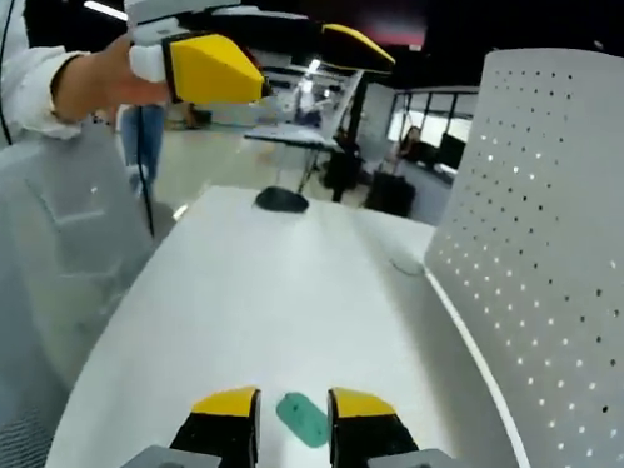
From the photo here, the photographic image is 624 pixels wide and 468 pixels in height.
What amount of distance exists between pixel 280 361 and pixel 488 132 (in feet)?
1.203

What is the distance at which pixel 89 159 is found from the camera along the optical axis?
0.193 meters

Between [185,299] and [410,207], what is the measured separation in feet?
8.293

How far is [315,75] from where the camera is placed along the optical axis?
4.973 m

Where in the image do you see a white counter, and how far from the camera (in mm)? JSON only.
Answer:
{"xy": [264, 282], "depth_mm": 287}

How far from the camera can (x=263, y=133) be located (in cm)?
76.9

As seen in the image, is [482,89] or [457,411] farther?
[482,89]

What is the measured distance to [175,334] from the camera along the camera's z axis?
19.1 cm

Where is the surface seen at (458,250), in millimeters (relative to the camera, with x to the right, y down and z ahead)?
(200, 18, 322)

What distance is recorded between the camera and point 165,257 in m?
0.283

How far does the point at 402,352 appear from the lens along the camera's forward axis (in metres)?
0.234

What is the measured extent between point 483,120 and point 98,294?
511 millimetres

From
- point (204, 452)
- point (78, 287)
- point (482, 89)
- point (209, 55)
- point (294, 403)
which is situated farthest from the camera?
point (482, 89)

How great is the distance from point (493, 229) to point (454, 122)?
16.548 feet

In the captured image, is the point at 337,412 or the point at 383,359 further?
the point at 383,359

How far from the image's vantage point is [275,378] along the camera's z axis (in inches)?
7.10

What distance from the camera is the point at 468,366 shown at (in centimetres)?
22.8

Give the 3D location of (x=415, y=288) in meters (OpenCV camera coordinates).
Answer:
(0.148, 0.073, 0.349)
